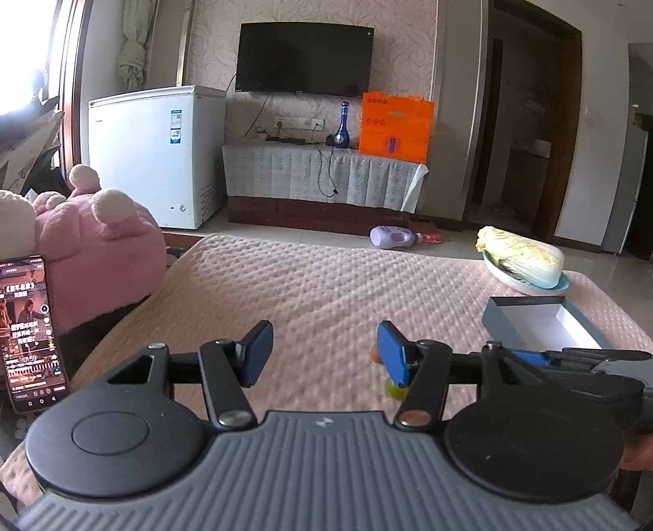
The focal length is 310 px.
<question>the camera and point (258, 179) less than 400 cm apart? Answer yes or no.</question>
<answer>Yes</answer>
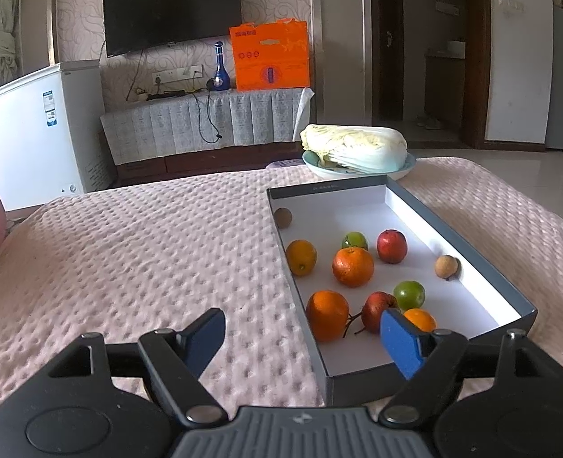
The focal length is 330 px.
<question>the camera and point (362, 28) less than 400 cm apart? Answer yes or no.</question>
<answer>Yes</answer>
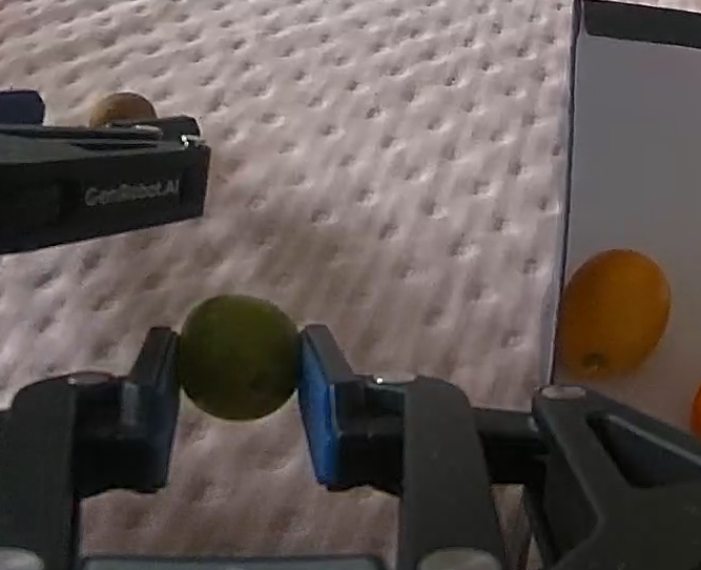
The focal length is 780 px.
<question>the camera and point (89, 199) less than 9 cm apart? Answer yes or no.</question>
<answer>No</answer>
